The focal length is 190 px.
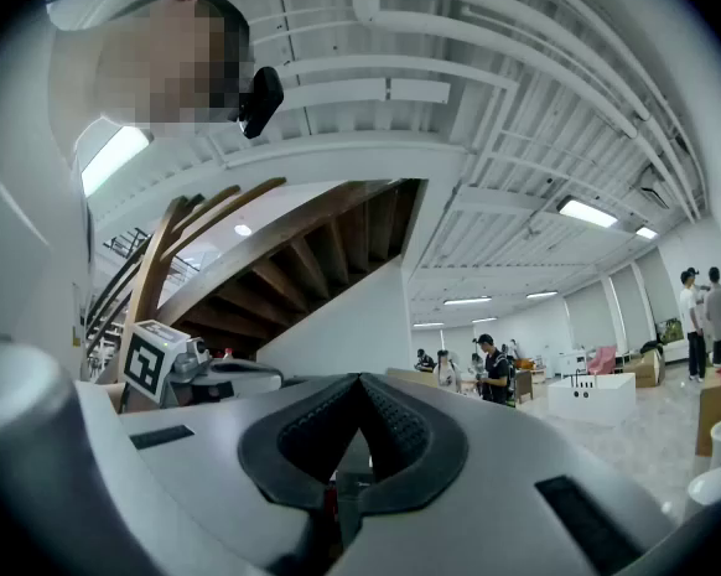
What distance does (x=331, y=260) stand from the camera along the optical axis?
159.8 cm

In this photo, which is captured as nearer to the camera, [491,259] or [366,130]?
[366,130]

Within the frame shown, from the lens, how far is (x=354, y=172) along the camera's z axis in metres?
1.045

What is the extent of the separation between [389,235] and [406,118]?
103.1cm

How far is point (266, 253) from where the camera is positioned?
0.953m

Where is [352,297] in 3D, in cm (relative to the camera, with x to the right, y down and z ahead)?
(-9.4, 11.6, 216.4)

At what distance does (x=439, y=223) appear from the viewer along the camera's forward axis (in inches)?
60.63

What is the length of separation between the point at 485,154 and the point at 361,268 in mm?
1562

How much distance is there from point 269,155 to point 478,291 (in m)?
4.707

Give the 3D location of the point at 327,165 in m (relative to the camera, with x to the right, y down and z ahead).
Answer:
(-0.201, -0.732, 0.985)

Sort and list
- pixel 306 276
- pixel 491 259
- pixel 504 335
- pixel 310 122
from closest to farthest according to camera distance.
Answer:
pixel 310 122
pixel 306 276
pixel 491 259
pixel 504 335

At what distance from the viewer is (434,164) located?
97.4 centimetres

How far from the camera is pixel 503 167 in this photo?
1146 mm

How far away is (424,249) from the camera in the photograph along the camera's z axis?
1.982m

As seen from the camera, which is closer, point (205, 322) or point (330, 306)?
point (205, 322)

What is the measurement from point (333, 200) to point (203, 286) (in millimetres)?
913

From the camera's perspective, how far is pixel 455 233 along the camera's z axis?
2056 mm

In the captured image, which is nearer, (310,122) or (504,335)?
(310,122)

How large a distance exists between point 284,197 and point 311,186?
10.03 inches

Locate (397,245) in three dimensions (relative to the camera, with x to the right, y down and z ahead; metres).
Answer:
(0.446, -0.514, 2.222)

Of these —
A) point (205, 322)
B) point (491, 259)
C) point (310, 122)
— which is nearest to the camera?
point (310, 122)

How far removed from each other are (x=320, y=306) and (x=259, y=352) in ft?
2.934

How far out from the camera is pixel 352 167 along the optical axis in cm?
101.0
